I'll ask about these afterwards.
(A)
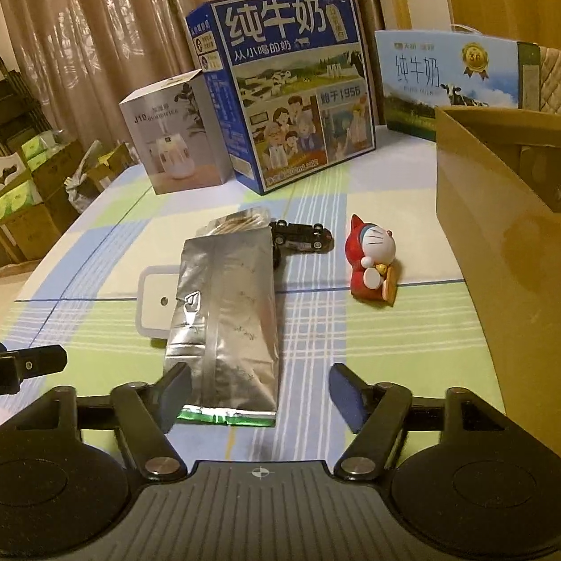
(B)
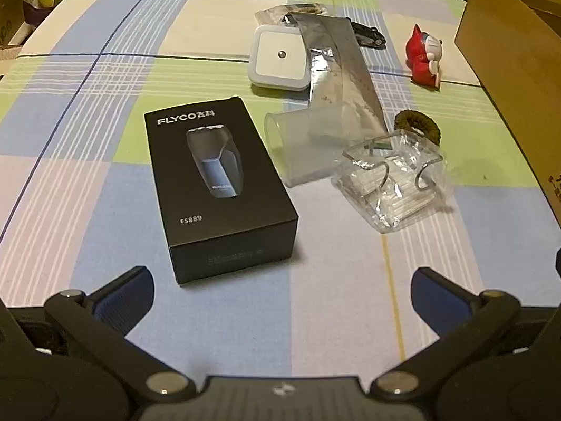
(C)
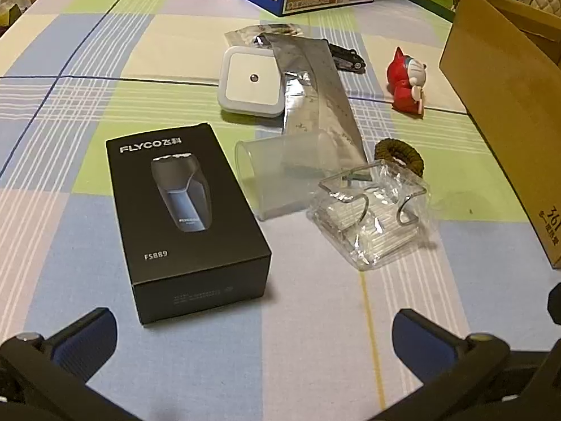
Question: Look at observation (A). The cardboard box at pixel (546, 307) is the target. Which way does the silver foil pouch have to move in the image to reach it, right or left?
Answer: Right.

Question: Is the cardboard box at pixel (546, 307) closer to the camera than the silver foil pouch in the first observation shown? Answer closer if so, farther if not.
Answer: Closer.

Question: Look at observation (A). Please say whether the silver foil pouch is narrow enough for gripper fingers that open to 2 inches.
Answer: Nope.

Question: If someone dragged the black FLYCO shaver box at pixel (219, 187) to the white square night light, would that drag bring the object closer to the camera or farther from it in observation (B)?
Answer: Farther.

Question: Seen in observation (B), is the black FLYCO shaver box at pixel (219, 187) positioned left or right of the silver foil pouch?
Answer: Left.

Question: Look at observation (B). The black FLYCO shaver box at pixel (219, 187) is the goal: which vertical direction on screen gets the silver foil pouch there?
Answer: Down.

